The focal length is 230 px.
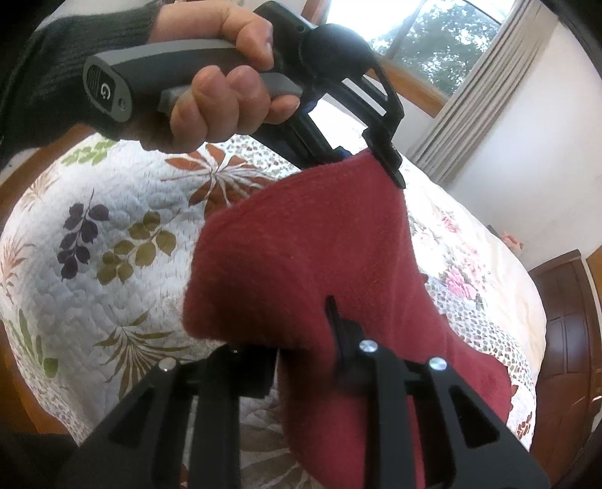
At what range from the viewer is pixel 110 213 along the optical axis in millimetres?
182

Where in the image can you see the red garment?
[312,263]

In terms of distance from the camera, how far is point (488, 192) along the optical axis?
131.0 centimetres

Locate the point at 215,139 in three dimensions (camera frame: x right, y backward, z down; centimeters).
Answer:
(-4.5, -10.2, -5.5)

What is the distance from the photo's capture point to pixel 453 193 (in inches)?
59.92

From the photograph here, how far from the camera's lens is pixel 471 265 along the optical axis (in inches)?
27.71

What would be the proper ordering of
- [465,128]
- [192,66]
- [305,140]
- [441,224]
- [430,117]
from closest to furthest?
[192,66] < [305,140] < [441,224] < [465,128] < [430,117]

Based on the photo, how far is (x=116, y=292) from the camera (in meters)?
0.162

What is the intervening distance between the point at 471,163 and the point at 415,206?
1.043 meters

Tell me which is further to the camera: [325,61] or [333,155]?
[333,155]

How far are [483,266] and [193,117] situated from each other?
3.336 feet

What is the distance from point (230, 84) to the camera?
0.079 m

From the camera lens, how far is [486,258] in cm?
76.3

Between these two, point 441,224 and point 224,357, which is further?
point 441,224

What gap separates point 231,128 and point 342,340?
0.110 m

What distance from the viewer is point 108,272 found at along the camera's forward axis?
0.164 metres

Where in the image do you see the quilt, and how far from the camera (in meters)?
(113, 240), 0.176 meters

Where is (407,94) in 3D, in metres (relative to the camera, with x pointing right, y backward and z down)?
(0.768, -1.297, -1.131)
